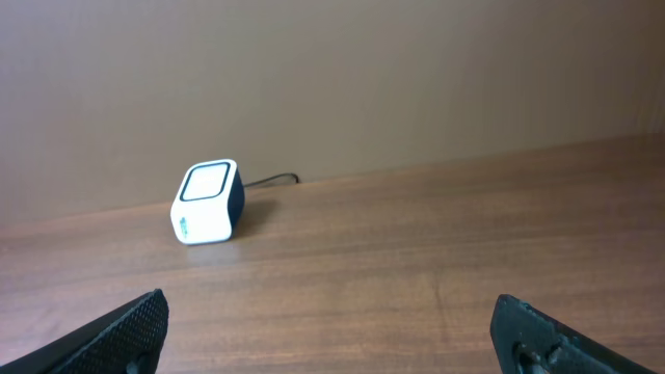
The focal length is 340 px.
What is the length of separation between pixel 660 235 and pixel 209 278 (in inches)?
20.20

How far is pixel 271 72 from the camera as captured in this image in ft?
1.856

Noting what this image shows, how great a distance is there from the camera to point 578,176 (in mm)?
492

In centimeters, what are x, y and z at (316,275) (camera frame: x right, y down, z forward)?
(-1.5, 10.6, 39.6)

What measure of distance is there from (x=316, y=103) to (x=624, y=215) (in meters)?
0.453

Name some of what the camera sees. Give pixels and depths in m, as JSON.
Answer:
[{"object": "plain tan wall", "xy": [416, 73], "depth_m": 0.553}]

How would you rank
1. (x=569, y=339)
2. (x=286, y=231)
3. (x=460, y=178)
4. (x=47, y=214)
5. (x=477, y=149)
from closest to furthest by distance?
(x=569, y=339) < (x=286, y=231) < (x=460, y=178) < (x=477, y=149) < (x=47, y=214)

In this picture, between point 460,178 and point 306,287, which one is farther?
point 460,178

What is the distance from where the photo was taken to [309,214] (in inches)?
20.98

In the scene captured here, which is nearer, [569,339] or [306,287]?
[569,339]

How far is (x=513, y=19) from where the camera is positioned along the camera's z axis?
0.510 meters

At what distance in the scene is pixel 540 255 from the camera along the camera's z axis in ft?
1.181

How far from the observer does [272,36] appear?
0.542 meters

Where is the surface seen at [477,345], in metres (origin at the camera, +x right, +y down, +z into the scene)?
(0.123, 0.133, 0.278)

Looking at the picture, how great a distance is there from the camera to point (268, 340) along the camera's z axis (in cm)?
32.3

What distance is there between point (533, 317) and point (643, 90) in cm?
68.4

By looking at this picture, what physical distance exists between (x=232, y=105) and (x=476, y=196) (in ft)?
1.411

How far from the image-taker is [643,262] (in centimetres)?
32.5
